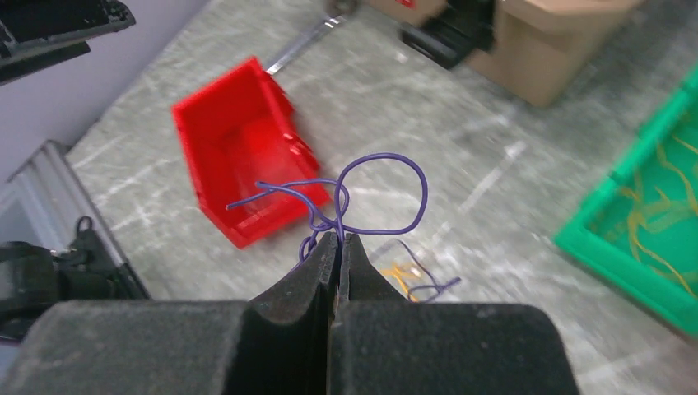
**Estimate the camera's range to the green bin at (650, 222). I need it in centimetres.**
about 31.7 cm

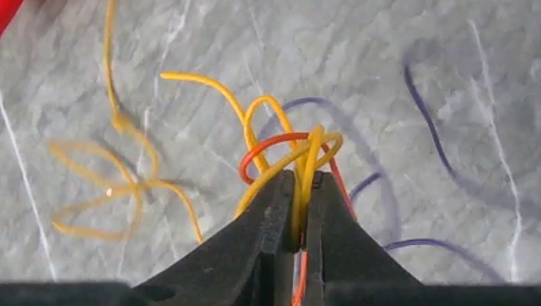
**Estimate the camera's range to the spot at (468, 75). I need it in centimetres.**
about 21.8 cm

